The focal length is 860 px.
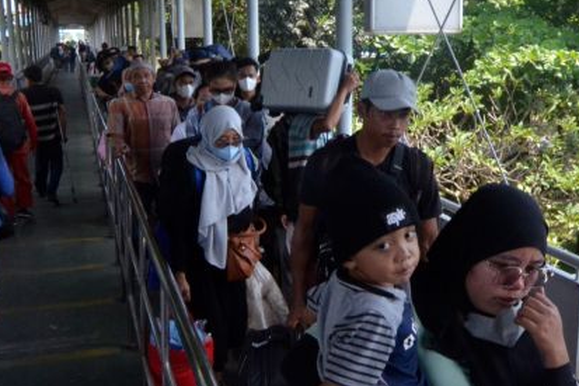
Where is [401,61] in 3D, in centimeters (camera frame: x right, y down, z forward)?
(232, -274, 1840)

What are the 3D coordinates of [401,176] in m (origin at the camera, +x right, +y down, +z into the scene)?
(0.38, -0.06, 3.01)

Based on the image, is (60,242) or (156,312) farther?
(60,242)

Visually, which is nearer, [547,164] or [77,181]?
[77,181]

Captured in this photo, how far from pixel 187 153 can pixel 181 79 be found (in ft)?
9.64

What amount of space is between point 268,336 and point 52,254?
3.97 meters

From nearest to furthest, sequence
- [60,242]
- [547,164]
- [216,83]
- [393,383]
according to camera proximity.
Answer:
[393,383] < [216,83] < [60,242] < [547,164]

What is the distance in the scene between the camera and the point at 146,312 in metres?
3.43

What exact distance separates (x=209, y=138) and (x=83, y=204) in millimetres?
4906

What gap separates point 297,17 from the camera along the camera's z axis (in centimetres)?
2166

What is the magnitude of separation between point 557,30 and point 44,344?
12.8m

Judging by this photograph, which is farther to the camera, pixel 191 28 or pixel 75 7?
pixel 75 7

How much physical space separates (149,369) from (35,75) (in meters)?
4.90

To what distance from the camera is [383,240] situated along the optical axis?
1.73 meters

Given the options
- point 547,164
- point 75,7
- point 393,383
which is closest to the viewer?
point 393,383

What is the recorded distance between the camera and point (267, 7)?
71.1 ft

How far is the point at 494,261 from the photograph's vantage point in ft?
5.30

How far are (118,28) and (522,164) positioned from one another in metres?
23.7

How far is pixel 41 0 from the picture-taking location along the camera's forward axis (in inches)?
1226

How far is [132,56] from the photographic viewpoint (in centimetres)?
1146

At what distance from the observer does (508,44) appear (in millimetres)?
15028

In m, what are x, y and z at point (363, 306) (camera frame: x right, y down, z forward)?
(0.14, 0.22, 1.65)

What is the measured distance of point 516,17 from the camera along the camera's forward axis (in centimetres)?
1620
